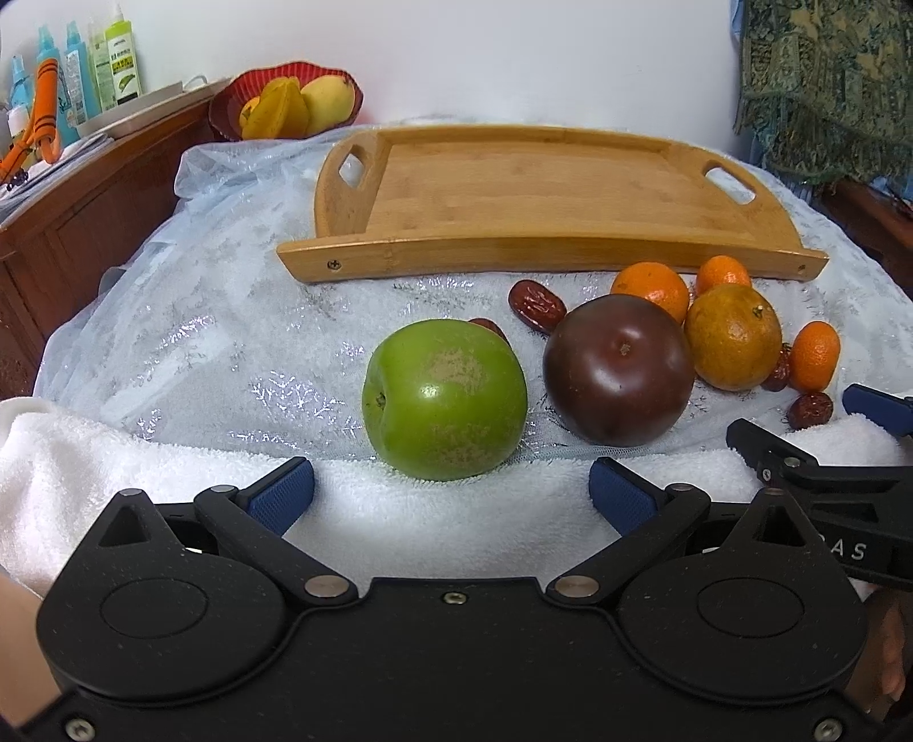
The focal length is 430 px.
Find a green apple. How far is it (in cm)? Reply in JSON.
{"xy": [446, 395], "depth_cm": 12.6}
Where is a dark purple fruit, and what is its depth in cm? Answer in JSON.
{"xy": [619, 367], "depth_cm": 14.8}
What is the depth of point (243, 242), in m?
0.286
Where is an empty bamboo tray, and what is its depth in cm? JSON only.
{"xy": [543, 193], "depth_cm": 30.3}
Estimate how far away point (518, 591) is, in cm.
6.0
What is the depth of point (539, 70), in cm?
59.2
